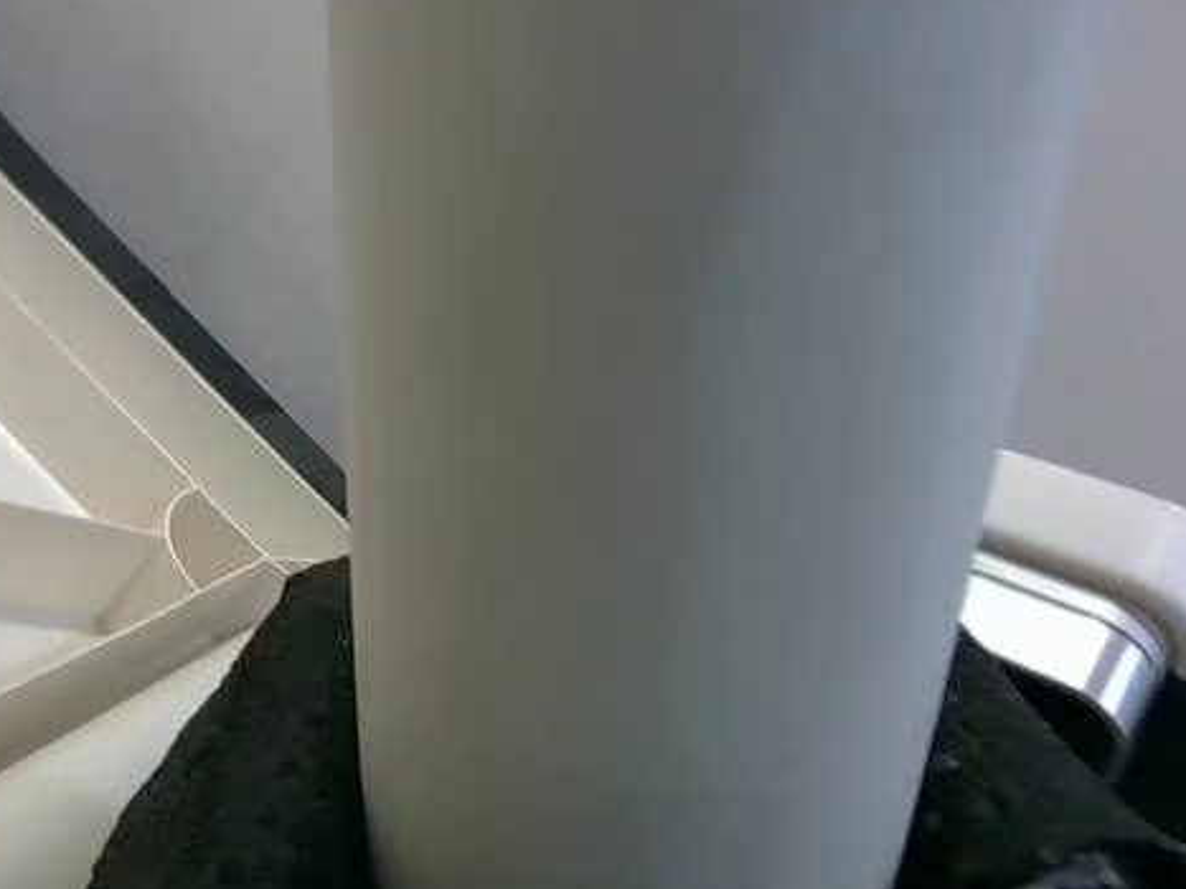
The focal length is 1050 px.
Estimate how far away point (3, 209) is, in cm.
35.4
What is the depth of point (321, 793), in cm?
6.1
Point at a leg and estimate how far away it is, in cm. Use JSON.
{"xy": [671, 471], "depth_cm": 5.4}
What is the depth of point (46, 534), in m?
0.245
